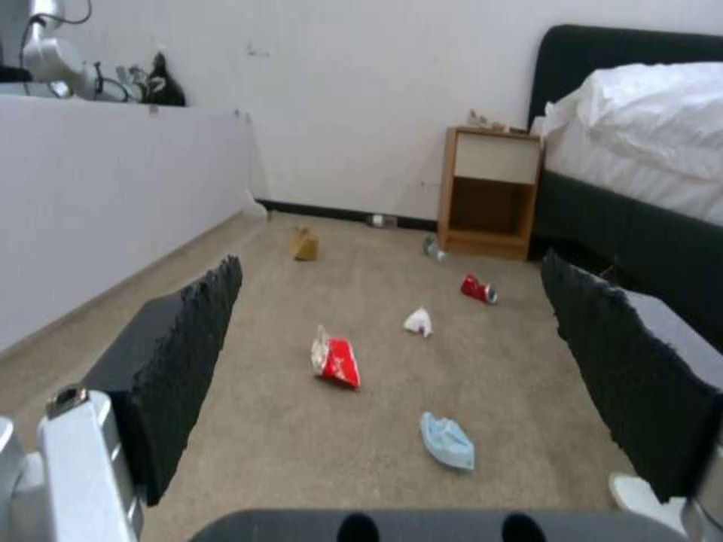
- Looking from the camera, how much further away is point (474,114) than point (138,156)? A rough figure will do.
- 0.7 meters
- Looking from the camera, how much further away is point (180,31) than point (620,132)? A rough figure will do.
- 0.9 meters
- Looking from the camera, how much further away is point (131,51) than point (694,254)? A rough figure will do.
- 1.2 meters
